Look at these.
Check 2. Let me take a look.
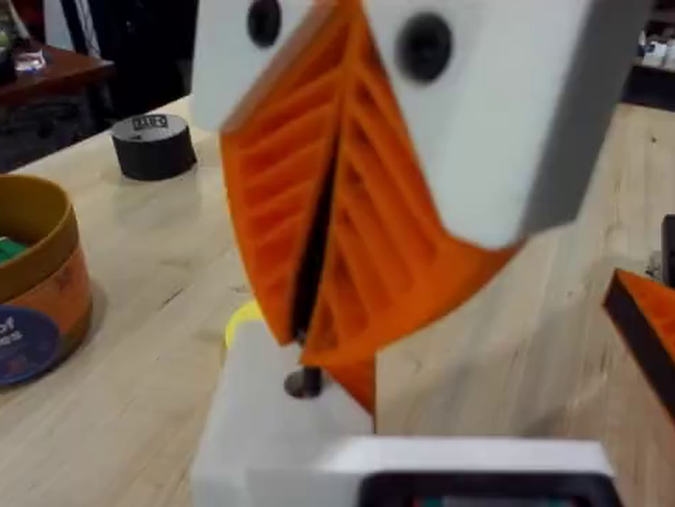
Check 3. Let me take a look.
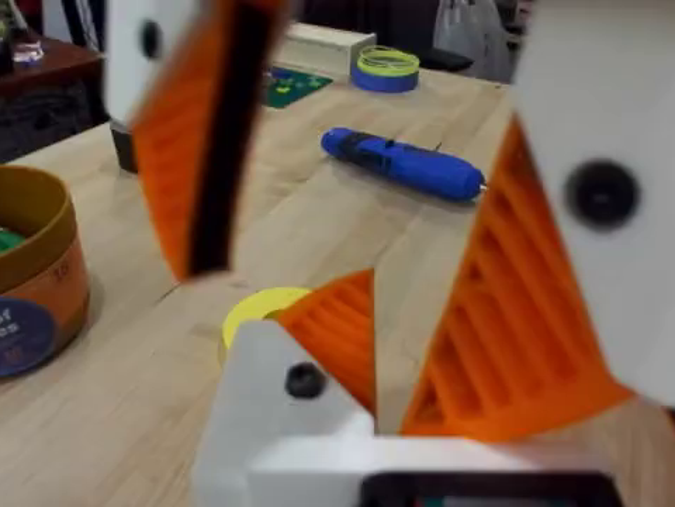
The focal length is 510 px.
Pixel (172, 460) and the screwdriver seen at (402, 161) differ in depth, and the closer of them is pixel (172, 460).
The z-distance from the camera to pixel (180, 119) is 18 cm.
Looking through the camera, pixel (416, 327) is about 40 cm away.
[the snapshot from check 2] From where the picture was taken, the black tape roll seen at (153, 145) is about 59 cm away.
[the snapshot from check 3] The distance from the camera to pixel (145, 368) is 37 cm.
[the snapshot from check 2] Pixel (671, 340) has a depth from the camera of 13 cm.
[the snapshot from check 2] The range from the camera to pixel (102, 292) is 44 cm.
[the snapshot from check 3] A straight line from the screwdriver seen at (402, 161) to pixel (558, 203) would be 49 cm long.
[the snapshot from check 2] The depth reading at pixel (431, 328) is 40 cm.
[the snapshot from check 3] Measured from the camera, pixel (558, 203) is 9 cm away.
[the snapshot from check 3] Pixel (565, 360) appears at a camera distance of 11 cm.
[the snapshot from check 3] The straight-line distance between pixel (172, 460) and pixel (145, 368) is 8 cm.
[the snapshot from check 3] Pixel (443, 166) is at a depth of 55 cm.
